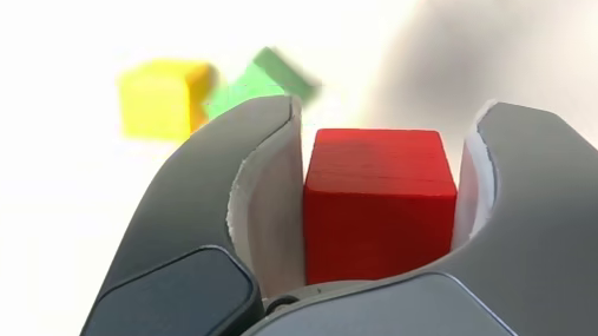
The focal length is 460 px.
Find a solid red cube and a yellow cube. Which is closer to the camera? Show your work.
Solid red cube: at (365, 201), depth ≈ 11.2 cm
Yellow cube: at (163, 94), depth ≈ 24.4 cm
Depths: 11.2 < 24.4
Closer: solid red cube
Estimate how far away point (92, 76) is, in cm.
29.0
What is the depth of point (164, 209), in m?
0.082
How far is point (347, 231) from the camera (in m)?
0.116
